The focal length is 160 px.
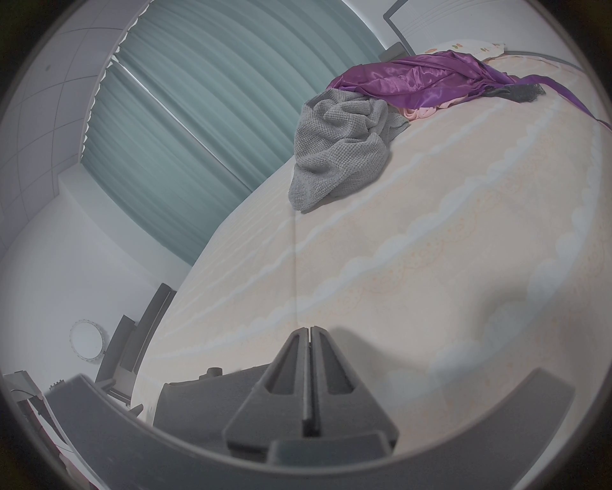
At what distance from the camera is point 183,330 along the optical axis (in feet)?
0.989

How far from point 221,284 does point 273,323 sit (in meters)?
0.218

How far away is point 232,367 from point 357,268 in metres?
0.151

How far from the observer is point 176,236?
1836 millimetres

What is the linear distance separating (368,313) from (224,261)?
39.1 centimetres

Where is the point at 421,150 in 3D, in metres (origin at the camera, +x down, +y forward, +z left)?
(-0.107, 0.148, -0.131)

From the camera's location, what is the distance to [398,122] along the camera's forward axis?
0.676 ft

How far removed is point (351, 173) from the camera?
0.160m

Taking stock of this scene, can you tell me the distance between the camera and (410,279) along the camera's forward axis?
8.5 centimetres

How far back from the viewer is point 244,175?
1407 millimetres

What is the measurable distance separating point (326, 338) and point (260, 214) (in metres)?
0.424

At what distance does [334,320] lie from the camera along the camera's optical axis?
0.334ft

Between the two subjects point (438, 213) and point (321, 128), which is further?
point (321, 128)

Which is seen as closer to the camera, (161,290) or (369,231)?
(369,231)

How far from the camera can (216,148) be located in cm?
123.3

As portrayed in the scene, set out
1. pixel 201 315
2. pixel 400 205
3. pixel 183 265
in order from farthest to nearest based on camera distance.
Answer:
pixel 183 265
pixel 201 315
pixel 400 205

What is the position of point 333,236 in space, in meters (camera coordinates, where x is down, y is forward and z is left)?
(-0.008, 0.160, -0.027)

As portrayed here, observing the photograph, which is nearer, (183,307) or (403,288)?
(403,288)

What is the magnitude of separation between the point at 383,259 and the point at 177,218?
89.28 inches

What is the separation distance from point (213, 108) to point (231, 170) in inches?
22.74

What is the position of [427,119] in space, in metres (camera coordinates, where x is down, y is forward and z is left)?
(-0.200, 0.185, -0.194)

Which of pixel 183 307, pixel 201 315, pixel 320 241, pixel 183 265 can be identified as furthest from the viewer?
pixel 183 265

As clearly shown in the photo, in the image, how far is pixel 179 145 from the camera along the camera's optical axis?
1.173m
